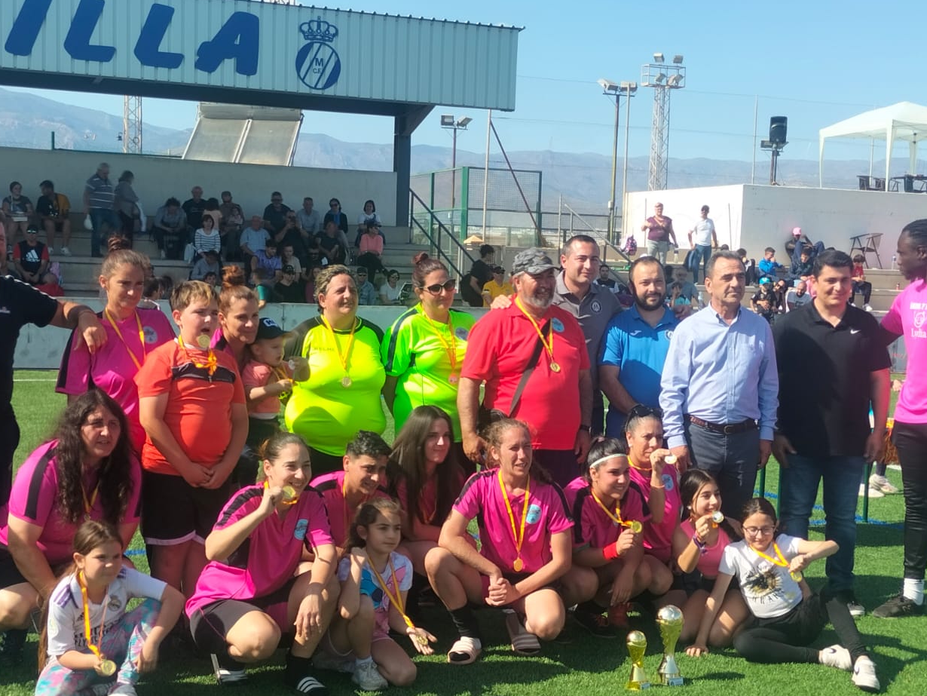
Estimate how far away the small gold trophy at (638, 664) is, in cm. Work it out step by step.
Opposite edges: (636, 630), (638, 690)
Real size ≈ 25.1 cm
Size in the image = √((638 − 636)² + (690 − 630)²) = 60 px
Focal length ≈ 1060 px
Depth = focal length × real size / size in the image = 1060 × 25.1 / 60 = 443.4 cm
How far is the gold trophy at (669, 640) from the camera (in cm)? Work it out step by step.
Opposite edges: (669, 604), (670, 686)
Real size ≈ 34.3 cm
Size in the image = √((670 − 669)² + (686 − 604)²) = 82 px
Depth = focal length × real size / size in the image = 1060 × 34.3 / 82 = 443.4 cm
